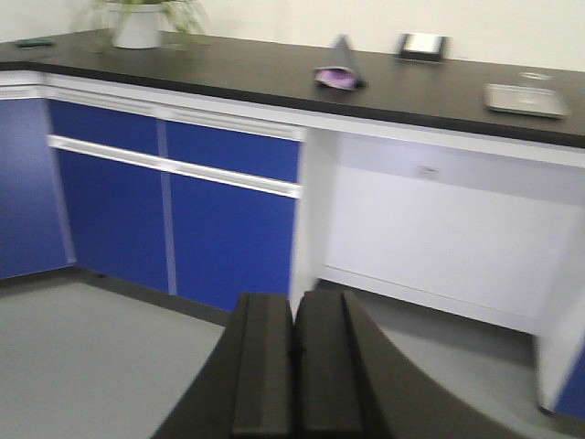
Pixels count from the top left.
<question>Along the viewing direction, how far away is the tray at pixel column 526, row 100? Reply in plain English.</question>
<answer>It's roughly 3.3 feet from the lens.</answer>
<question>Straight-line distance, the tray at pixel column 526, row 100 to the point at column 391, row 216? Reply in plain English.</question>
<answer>Roughly 1.8 feet in a straight line.</answer>
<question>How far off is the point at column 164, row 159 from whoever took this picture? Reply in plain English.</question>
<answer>Estimated at 4.1 feet.</answer>
